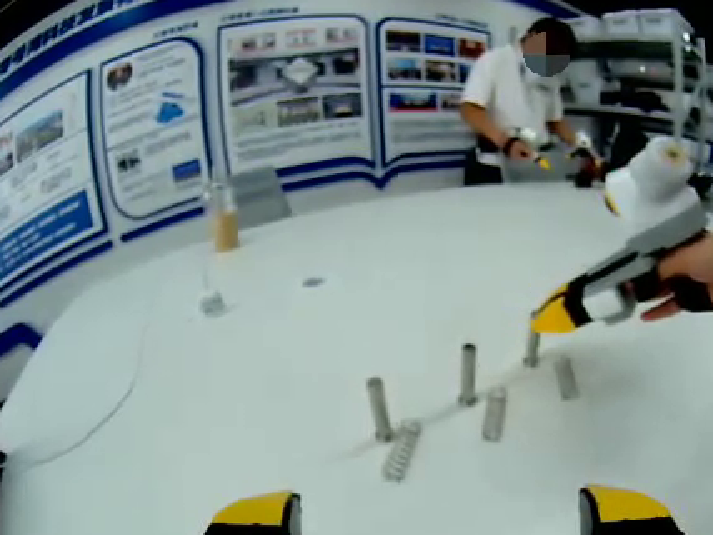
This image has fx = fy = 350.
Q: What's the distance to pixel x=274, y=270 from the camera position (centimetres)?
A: It's roughly 67.0 centimetres from the lens.
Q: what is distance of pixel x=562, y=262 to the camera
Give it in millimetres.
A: 542 millimetres from the camera.
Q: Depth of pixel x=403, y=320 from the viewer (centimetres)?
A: Approximately 42.9 centimetres.
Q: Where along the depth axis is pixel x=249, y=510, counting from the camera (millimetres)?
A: Pixel x=249, y=510 sits about 84 millimetres away.
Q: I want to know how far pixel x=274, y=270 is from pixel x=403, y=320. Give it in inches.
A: I get 13.0 inches.
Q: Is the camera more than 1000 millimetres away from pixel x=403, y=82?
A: yep
